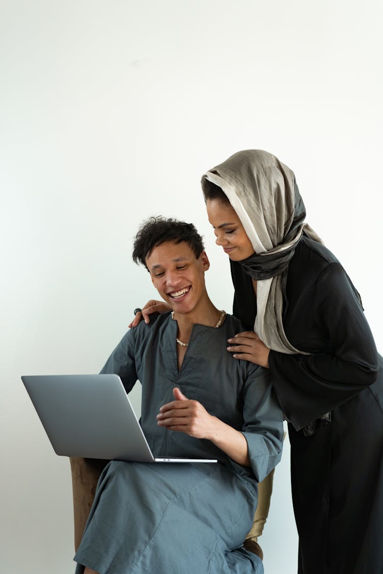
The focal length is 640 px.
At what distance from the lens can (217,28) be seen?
2.52 m

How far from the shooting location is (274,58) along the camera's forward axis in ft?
8.29

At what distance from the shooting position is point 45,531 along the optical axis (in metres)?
2.62

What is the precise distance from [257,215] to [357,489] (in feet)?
2.68

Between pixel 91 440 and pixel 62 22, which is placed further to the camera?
pixel 62 22

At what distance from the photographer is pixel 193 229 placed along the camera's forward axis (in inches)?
78.6

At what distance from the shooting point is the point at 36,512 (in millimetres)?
2617

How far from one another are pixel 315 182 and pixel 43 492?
1.66 m

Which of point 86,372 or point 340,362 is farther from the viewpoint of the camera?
point 86,372

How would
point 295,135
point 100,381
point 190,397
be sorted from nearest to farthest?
point 100,381 → point 190,397 → point 295,135

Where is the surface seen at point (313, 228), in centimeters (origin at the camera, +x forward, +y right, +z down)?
(251, 48, -23)

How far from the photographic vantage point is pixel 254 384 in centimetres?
183

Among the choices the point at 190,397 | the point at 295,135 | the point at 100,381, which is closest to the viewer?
the point at 100,381

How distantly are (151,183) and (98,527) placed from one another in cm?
138

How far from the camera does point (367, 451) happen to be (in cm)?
178

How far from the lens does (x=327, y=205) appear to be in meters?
2.51

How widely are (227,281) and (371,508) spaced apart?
106 cm

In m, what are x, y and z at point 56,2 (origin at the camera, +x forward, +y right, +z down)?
(2.55, -0.54, -1.14)

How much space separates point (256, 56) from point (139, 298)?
1.06m

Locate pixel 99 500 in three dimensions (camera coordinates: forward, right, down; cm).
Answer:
(162, -23, 54)

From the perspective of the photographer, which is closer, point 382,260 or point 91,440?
point 91,440

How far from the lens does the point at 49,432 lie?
5.82 ft

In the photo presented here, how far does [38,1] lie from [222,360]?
1.67 m
